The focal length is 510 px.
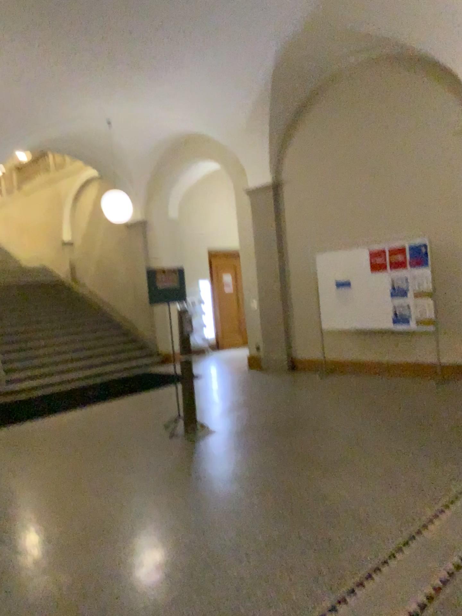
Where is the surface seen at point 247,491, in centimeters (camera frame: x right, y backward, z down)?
(13, -369, 136)

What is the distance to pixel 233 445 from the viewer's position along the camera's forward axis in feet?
15.6

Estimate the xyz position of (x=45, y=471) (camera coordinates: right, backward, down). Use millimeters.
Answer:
(-1588, -4430, 1468)

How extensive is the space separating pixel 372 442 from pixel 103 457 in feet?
7.97

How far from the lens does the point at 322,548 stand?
2.82m

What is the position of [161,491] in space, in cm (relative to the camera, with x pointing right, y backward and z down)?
(-51, -382, 141)

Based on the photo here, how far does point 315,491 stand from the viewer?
3.60 m

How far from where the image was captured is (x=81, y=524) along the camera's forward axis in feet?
11.0

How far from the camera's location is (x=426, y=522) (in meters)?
3.04

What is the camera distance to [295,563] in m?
2.69

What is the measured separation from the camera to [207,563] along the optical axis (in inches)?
109

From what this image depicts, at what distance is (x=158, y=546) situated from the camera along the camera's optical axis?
2.99 meters

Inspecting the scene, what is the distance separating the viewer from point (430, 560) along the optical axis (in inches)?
104

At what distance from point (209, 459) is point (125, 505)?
1.00m
